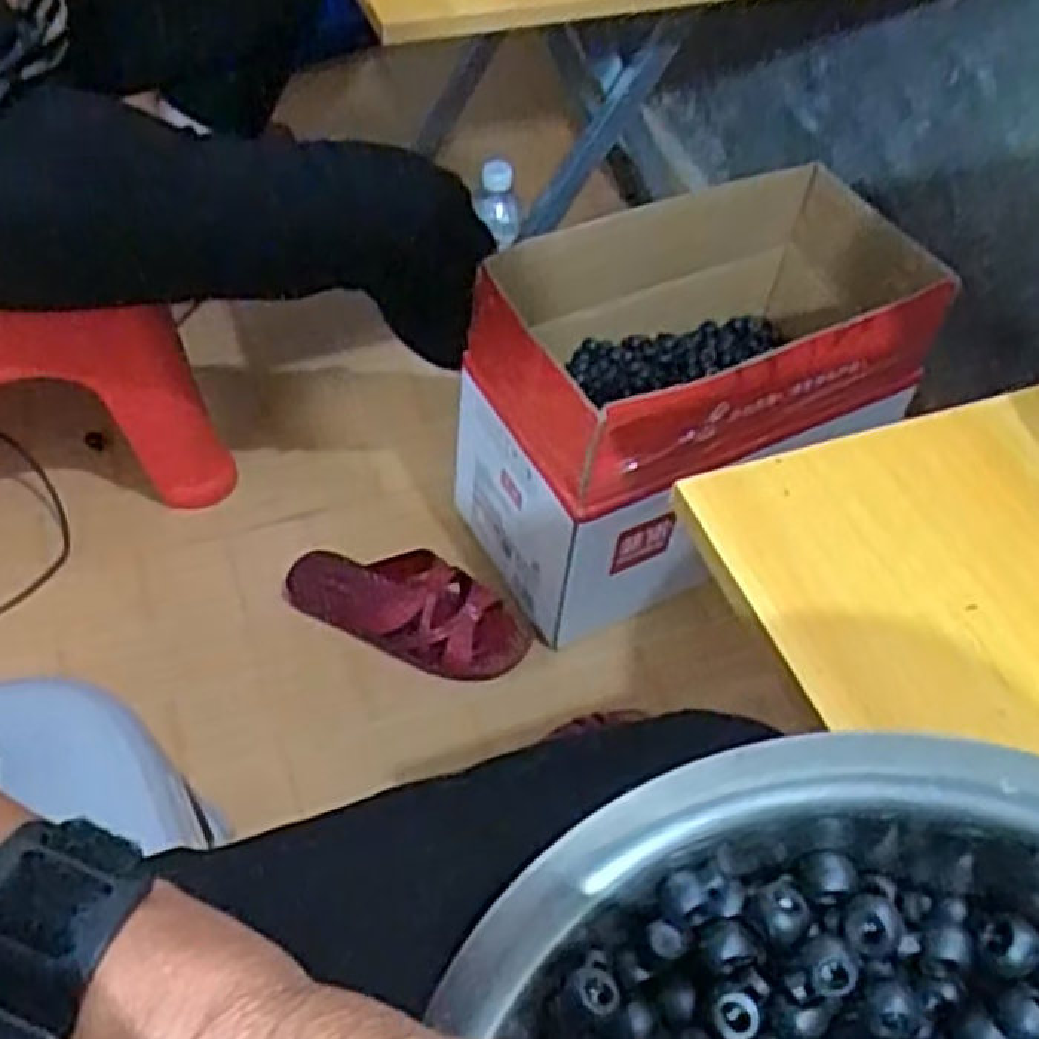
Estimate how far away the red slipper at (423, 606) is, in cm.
101.1
